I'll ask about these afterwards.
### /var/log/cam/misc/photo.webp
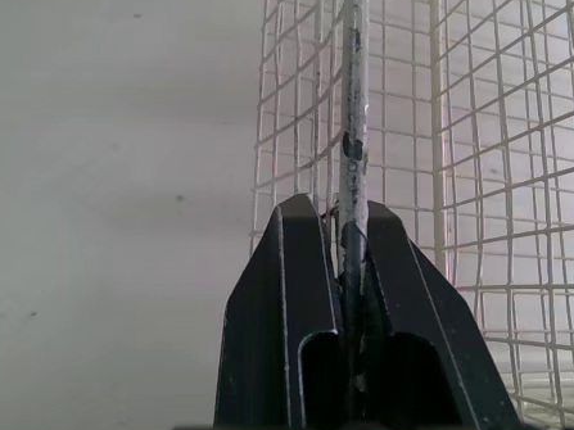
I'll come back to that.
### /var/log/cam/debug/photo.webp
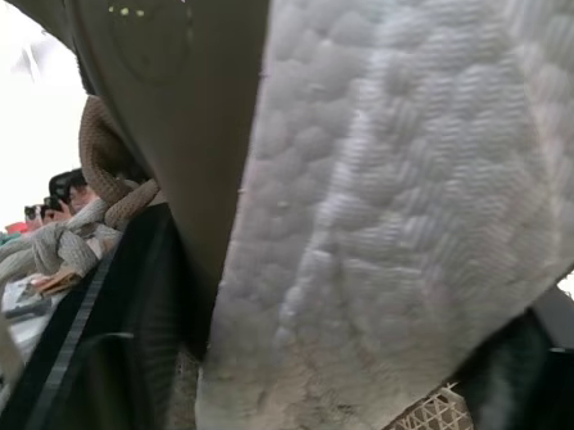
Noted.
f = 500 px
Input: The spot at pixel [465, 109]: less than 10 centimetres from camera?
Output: yes
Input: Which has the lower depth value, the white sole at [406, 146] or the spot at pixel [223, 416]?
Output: the white sole at [406, 146]
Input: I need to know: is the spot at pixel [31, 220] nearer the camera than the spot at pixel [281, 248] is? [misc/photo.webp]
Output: no
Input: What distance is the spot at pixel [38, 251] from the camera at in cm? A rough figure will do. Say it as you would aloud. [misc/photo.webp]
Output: fifteen centimetres
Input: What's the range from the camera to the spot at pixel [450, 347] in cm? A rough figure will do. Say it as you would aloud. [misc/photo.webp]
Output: six centimetres
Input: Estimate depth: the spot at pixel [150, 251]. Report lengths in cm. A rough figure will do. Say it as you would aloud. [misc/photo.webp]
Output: sixteen centimetres
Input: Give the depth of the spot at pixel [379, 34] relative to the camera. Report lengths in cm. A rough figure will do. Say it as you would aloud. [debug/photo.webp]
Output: six centimetres
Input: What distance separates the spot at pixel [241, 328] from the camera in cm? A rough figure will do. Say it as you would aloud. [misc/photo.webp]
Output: seven centimetres
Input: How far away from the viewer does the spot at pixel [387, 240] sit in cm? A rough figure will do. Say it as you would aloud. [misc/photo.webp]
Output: eight centimetres
